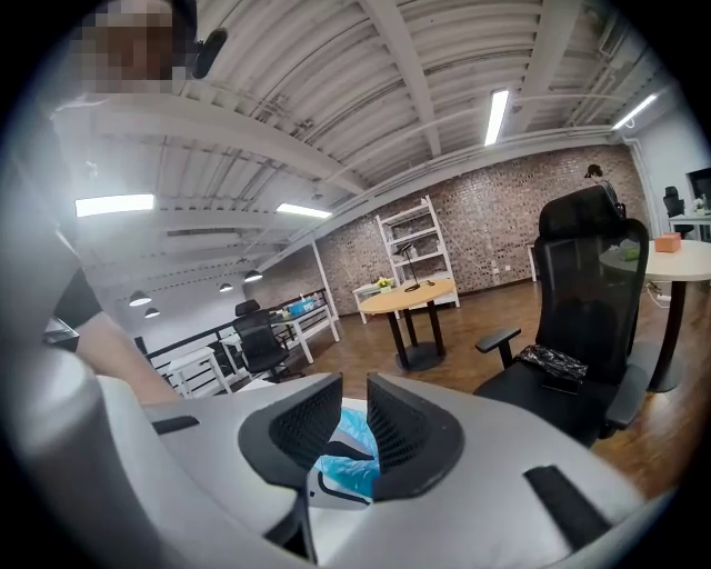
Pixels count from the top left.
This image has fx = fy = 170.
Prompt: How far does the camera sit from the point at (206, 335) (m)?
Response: 2.096 meters.

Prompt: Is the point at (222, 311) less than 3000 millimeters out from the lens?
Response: No

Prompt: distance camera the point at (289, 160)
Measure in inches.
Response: Approximately 65.3 inches.

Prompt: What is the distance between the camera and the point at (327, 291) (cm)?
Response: I'd say 466.4 centimeters.

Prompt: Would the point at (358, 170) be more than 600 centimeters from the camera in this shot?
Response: No

